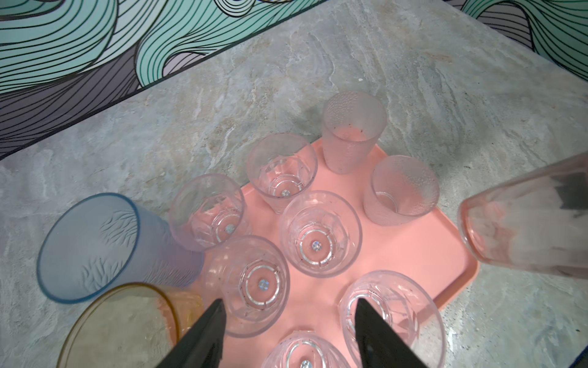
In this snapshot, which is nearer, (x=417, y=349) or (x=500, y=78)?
(x=417, y=349)

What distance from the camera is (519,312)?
249 mm

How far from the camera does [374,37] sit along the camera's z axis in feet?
1.517

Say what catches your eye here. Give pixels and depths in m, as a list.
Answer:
- flat salmon-pink tray [414,248]: 0.283 m

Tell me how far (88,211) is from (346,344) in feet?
0.974

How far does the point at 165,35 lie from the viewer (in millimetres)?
432

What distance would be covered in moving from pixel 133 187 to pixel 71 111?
0.828ft

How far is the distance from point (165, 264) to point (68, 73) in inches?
17.55

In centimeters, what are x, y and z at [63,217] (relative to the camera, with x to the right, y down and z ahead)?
(-19.7, 2.4, 17.9)

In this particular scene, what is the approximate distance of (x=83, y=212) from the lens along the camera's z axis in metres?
0.186

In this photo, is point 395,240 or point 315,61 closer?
point 395,240

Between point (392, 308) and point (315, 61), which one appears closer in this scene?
point (392, 308)

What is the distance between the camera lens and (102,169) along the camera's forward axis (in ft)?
1.211

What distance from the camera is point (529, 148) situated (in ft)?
1.087

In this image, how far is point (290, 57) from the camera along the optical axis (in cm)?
45.4

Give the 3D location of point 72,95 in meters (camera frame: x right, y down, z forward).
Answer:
(-0.438, -0.173, 0.414)

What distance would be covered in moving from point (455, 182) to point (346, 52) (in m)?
0.327

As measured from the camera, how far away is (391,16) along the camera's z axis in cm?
48.8
